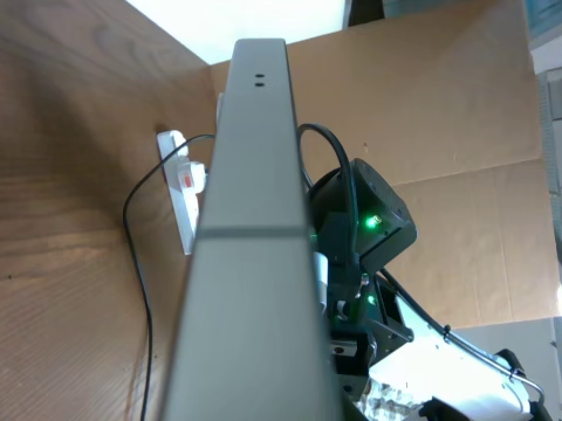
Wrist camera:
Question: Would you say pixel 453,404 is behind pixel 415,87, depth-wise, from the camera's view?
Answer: No

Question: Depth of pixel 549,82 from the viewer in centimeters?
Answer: About 303.9cm.

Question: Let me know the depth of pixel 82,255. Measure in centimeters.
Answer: Somewhere near 38.2cm.

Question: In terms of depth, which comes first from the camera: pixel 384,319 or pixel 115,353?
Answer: That would be pixel 384,319.

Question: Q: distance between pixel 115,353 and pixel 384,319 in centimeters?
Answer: 28.7cm

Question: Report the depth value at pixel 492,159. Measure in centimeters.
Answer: Roughly 94.0cm.

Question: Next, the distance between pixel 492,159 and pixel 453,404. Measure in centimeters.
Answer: ~75.4cm

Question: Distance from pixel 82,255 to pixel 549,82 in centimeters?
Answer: 370.4cm

